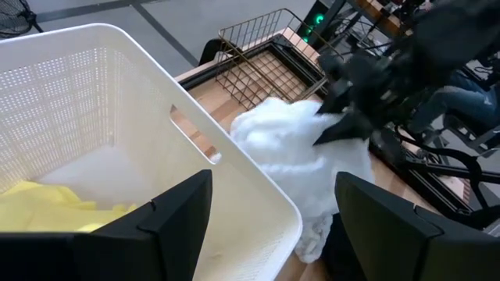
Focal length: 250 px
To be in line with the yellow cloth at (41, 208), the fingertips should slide 10.3 inches to the left.
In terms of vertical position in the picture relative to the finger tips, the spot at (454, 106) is further up.
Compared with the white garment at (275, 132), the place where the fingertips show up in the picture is lower.
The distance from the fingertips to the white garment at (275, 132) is 10.2 inches.
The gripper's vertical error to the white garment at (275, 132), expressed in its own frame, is 2.2 inches down.
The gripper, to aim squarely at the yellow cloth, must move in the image down.
